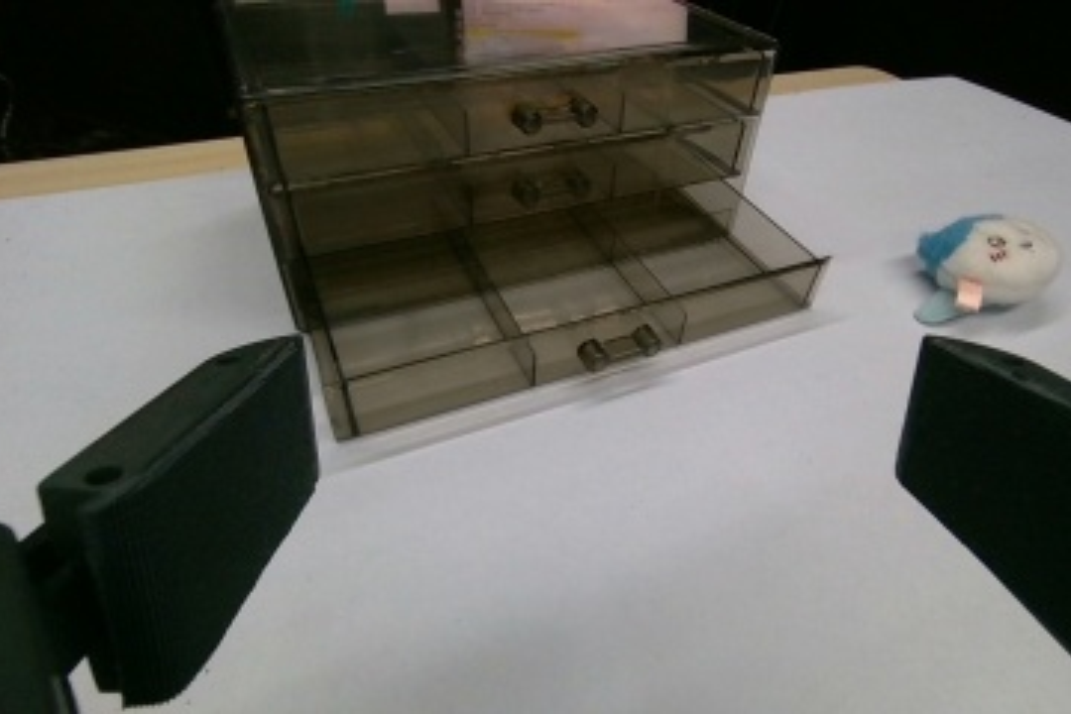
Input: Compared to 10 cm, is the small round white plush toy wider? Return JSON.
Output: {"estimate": false}
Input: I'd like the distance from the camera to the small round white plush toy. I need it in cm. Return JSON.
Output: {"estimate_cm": 31.1}
